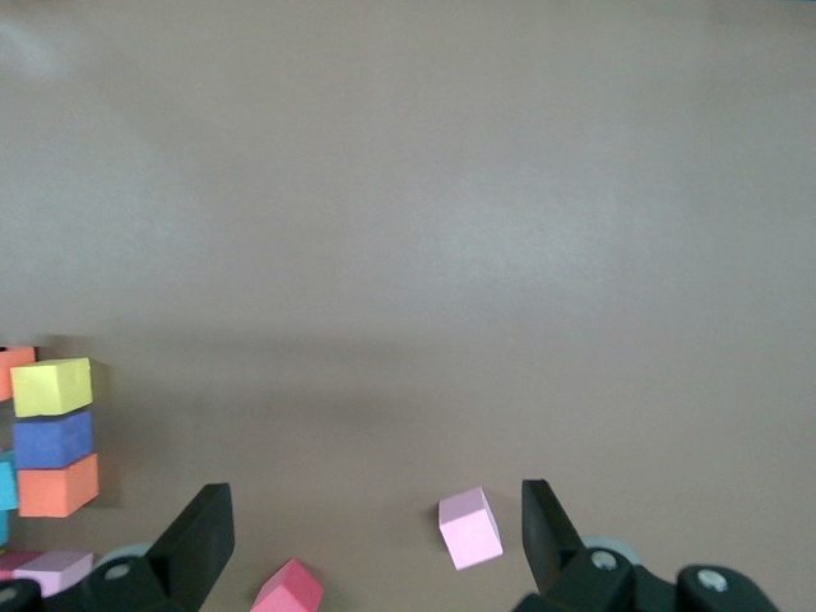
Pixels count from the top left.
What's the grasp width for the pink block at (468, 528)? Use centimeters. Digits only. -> 6.4
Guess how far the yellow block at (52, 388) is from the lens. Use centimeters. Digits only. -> 60.0
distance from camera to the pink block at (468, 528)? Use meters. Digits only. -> 0.586
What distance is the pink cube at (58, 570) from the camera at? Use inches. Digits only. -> 24.5
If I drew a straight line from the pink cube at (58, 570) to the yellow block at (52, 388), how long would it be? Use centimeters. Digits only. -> 23.6
